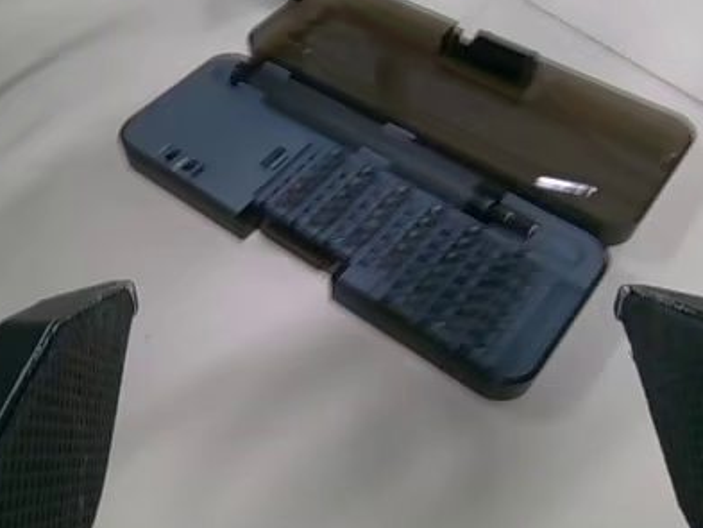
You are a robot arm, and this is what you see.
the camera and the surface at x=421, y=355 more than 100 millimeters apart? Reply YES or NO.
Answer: YES
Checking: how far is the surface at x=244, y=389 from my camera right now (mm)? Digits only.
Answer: 244
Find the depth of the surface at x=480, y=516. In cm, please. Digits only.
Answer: 22
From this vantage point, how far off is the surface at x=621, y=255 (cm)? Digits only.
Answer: 29
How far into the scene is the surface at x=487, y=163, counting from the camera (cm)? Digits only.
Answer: 31
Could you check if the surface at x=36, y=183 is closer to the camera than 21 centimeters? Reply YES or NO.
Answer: NO
